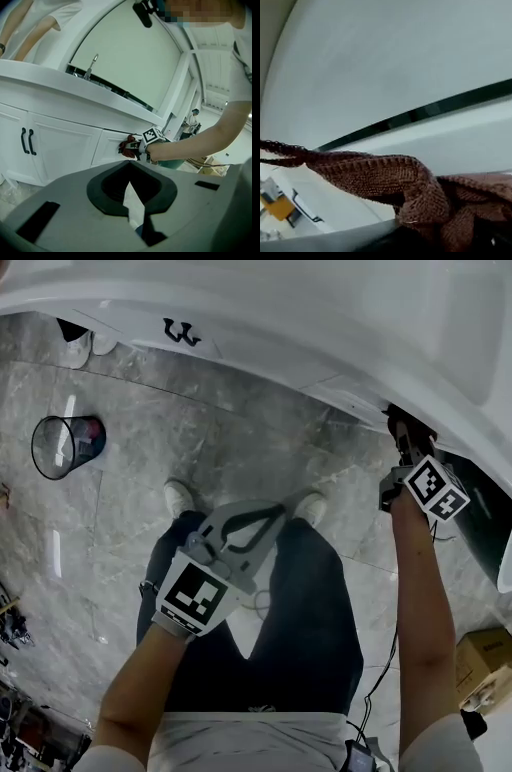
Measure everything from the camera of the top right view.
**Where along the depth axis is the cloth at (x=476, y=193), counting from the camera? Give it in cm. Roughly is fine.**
7 centimetres

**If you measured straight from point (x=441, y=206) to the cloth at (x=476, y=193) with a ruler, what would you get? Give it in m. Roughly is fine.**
0.02 metres

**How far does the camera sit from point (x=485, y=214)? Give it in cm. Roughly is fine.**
7 centimetres

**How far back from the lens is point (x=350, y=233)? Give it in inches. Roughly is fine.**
3 inches

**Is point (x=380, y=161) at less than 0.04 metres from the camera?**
No

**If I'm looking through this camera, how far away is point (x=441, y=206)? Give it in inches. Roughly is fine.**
3 inches

